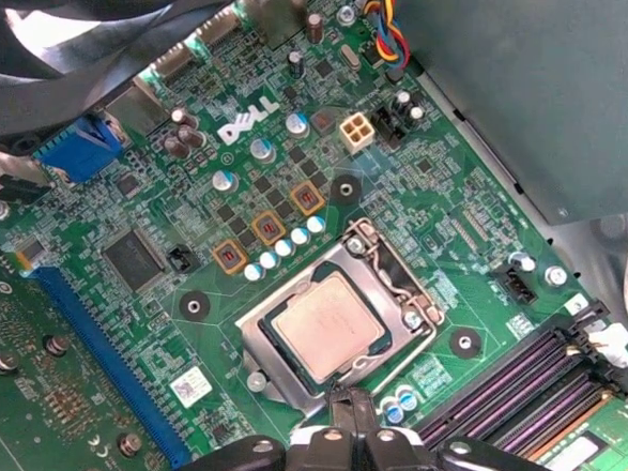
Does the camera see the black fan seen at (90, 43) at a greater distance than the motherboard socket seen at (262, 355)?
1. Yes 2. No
2. No
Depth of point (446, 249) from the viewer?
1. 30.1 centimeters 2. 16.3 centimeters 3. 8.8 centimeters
2. 16.3 centimeters
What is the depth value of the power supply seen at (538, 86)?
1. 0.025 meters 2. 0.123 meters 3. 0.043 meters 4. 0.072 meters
2. 0.123 meters
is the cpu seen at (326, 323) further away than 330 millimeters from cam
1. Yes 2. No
2. No
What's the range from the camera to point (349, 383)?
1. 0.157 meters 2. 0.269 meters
1. 0.157 meters
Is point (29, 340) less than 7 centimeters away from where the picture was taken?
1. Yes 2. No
2. No
